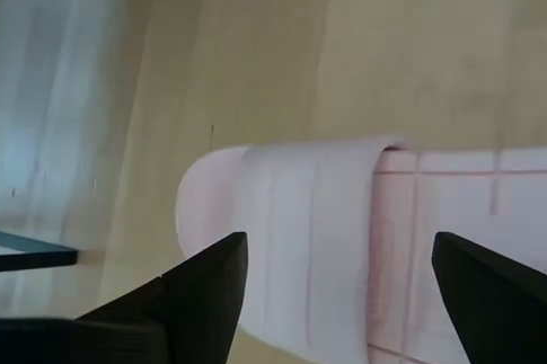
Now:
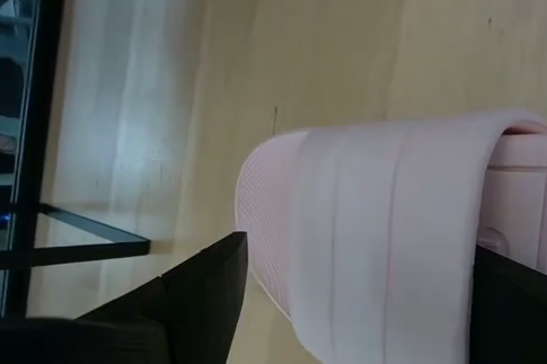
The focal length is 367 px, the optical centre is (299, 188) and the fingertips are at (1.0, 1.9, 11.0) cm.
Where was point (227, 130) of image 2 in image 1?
[163, 148]
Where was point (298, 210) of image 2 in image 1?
[237, 211]
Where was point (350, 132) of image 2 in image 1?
[278, 150]
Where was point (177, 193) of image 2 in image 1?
[109, 207]
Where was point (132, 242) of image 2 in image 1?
[55, 252]
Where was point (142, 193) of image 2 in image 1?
[69, 207]
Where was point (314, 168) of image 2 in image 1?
[250, 178]
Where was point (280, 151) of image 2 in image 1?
[221, 164]
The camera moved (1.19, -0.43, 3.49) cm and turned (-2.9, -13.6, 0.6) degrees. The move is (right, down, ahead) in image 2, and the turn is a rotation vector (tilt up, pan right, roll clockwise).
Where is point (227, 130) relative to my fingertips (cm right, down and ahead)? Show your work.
Same point in image 1: (163, 148)
Lens distortion: small
Corrected for the turn = (163, 148) rotated by (2.9, 13.6, -0.6) degrees = (255, 133)
Parallax in x = 255 - 227 = 28 px
Pixels from centre = 255 - 299 = -44 px
Depth = (focal length * move right - pixels from centre * move ahead) / parallax = (367 * 1.19 - (-44) * 3.49) / 28 = (436.73 - (-153.56)) / 28 = 590.29 / 28 = 21.1 cm
Right of the camera = (x - centre x) * depth / focal length = (227 - 299) * 21.1 / 367 = -4.1 cm
Down from the camera = (y - centre y) * depth / focal length = (130 - 188) * 21.1 / 367 = -3.3 cm
From the fingertips = (right, down, depth) - fingertips = (-4.1, -3.3, 21.1) - (1.0, 1.9, 11.0) = (-5.1, -5.2, 10.1) cm
Between the fingers? no
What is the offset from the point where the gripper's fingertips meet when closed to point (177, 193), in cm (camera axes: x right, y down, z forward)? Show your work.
Same point in image 1: (109, 207)
Lens distortion: small
Corrected for the turn = (109, 207) rotated by (2.9, 13.6, -0.6) degrees = (209, 189)
Parallax in x = 209 - 177 = 32 px
Pixels from centre = 209 - 299 = -90 px
Depth = (focal length * move right - pixels from centre * move ahead) / parallax = (367 * 1.19 - (-90) * 3.49) / 32 = (436.73 - (-314.1)) / 32 = 750.83 / 32 = 23.5 cm
Right of the camera = (x - centre x) * depth / focal length = (177 - 299) * 23.5 / 367 = -7.8 cm
Down from the camera = (y - centre y) * depth / focal length = (193 - 188) * 23.5 / 367 = 0.3 cm
From the fingertips = (right, down, depth) - fingertips = (-7.8, 0.3, 23.5) - (1.0, 1.9, 11.0) = (-8.8, -1.6, 12.5) cm
Between the fingers? no
